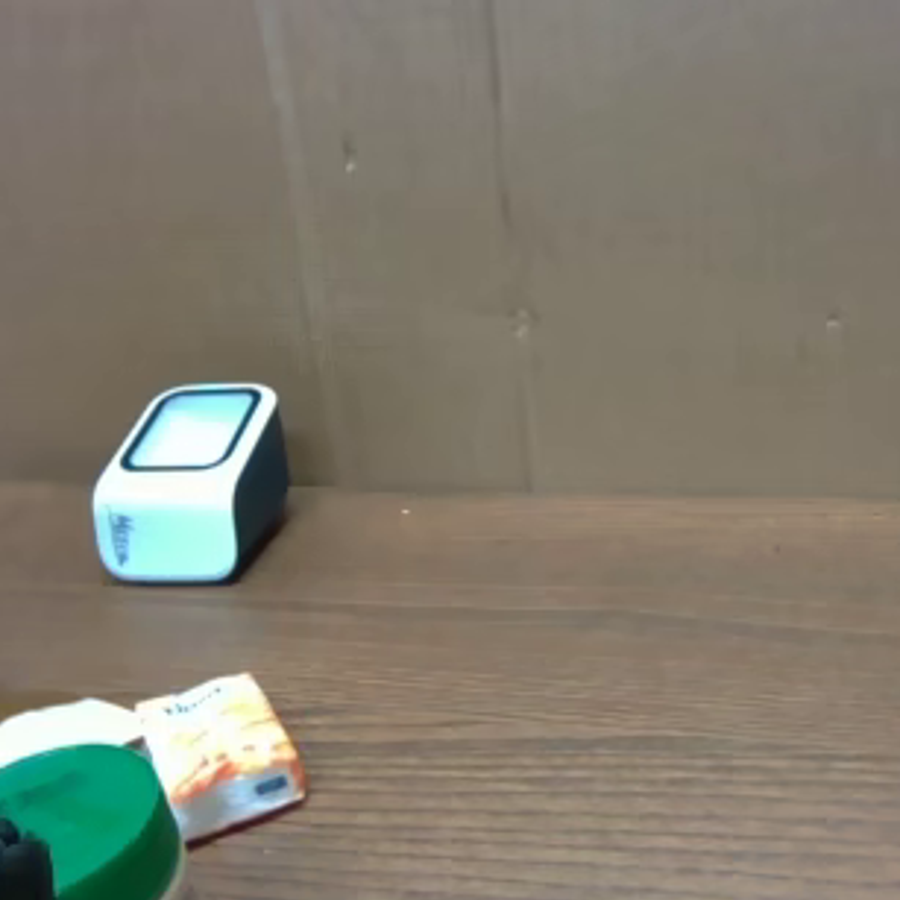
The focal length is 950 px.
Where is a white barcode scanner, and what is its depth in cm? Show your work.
Location: (197, 479)
Opposite edges: (98, 483), (288, 483)
Apparent span = 288 − 98 = 190 px
True span ≈ 11.5 cm
Depth = focal length × true span ÷ apparent span = 950 × 11.5 ÷ 190 = 57.5 cm
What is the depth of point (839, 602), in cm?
49.4
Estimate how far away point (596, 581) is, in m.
0.534
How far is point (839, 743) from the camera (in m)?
0.394
